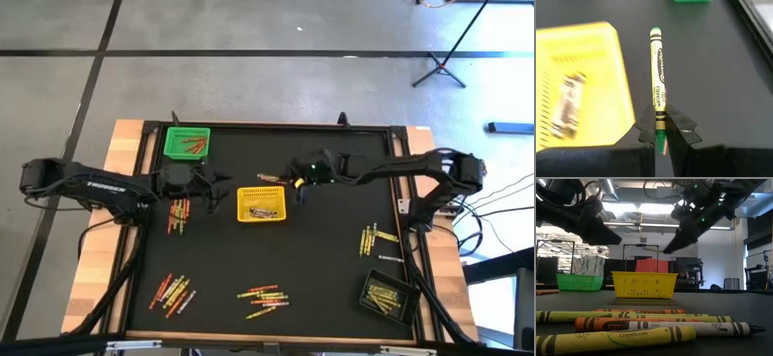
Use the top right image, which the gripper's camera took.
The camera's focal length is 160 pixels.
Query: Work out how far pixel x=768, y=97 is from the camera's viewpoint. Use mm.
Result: 267 mm
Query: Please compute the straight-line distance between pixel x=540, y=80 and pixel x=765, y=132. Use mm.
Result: 315 mm
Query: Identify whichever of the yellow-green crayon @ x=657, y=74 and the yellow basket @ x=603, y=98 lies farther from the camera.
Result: the yellow basket
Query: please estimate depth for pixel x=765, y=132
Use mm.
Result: 239 mm
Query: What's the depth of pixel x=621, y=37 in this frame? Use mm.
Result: 283 mm
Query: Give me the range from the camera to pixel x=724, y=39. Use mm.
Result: 314 mm
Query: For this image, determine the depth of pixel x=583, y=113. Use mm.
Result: 212 mm
